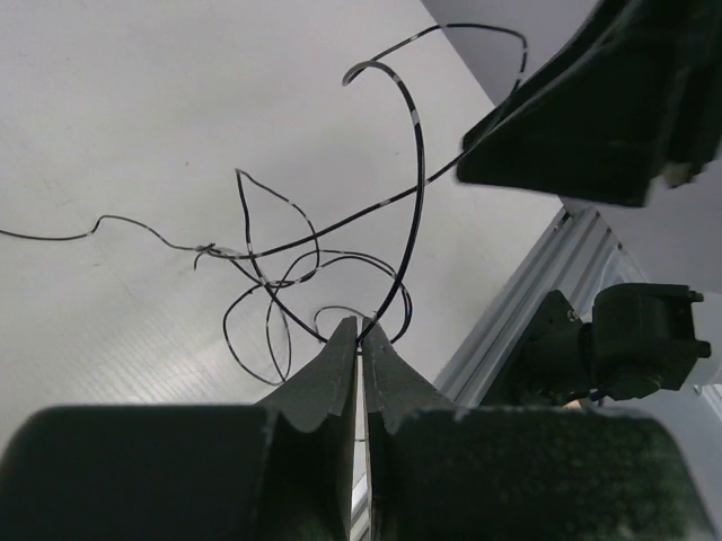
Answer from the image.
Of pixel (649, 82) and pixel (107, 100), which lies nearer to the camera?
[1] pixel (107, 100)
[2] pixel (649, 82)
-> [2] pixel (649, 82)
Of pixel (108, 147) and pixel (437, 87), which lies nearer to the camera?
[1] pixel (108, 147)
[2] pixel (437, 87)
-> [1] pixel (108, 147)
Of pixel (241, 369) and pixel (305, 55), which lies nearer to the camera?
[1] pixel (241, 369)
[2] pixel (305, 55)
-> [1] pixel (241, 369)
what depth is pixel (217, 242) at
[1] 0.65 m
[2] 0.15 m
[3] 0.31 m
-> [3] 0.31 m
